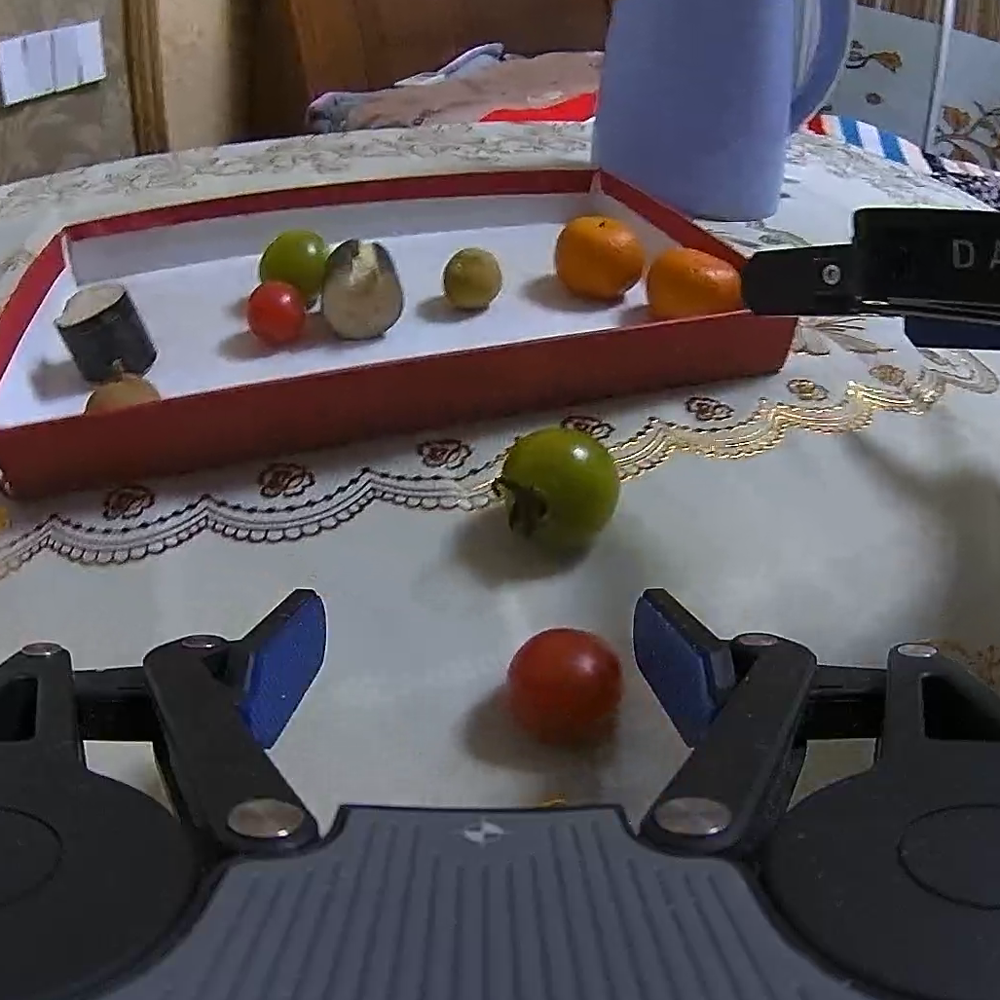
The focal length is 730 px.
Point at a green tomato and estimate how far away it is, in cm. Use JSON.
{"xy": [559, 490], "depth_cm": 19.7}
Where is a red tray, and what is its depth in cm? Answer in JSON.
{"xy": [381, 390], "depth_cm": 23.3}
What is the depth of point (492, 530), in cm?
21.6
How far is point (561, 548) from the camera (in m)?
0.210
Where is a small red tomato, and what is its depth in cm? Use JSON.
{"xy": [275, 312], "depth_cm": 29.1}
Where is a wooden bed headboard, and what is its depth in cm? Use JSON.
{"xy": [409, 6], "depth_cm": 137.7}
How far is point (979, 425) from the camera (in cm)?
27.3
